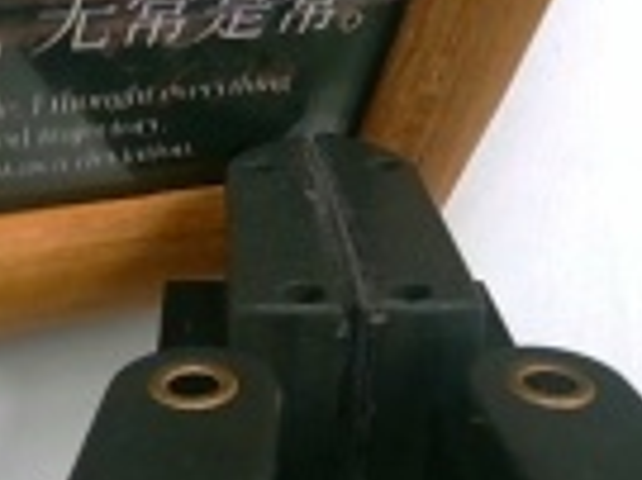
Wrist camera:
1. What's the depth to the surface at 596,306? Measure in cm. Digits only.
14.2
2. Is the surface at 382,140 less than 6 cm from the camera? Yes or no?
No.
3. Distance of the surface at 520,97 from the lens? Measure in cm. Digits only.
15.0
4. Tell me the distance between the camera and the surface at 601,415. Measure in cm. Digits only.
7.3
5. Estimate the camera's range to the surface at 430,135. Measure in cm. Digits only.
11.1
